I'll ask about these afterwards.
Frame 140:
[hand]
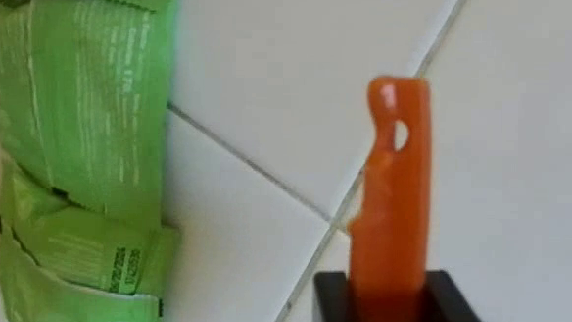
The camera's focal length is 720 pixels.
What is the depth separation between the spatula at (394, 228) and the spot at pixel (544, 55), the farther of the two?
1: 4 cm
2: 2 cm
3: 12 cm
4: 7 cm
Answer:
4
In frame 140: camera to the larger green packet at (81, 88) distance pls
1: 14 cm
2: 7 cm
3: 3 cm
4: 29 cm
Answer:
4
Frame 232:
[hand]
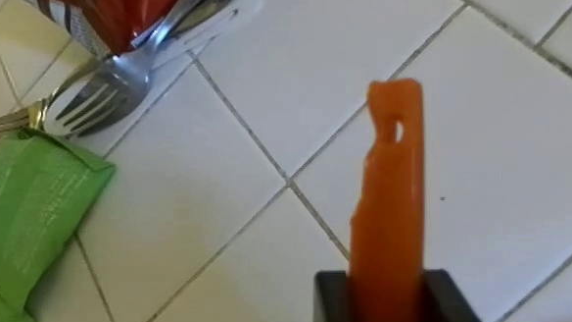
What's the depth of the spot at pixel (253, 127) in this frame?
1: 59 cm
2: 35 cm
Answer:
2
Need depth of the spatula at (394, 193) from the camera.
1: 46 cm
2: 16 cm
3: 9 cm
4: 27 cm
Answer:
2
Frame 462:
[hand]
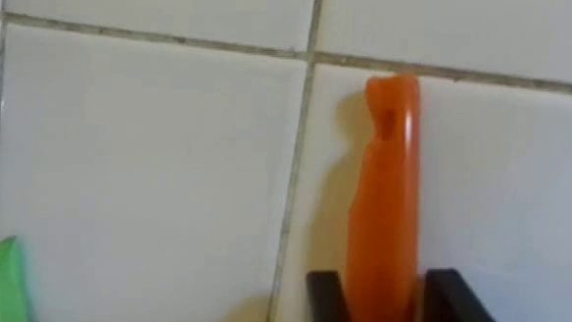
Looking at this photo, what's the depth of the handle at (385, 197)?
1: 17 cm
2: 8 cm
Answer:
1
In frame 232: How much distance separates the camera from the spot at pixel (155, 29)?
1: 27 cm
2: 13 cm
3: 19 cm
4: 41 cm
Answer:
4
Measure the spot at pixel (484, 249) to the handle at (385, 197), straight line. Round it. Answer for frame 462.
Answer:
3 cm
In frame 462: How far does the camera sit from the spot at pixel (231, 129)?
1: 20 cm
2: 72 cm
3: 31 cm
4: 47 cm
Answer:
1
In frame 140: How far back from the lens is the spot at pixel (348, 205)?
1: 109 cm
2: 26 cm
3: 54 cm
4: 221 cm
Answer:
2
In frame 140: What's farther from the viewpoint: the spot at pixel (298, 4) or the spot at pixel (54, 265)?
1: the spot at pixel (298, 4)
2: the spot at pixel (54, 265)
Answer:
2
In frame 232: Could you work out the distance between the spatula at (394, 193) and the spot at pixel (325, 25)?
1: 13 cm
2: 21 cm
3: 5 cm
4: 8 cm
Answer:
2
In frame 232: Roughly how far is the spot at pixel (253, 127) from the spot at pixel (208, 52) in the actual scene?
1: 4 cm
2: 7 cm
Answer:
2
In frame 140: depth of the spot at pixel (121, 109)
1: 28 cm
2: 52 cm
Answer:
1
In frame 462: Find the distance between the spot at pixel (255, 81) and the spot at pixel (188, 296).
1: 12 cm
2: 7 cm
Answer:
2
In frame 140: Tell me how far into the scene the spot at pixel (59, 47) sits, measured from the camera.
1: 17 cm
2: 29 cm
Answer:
2
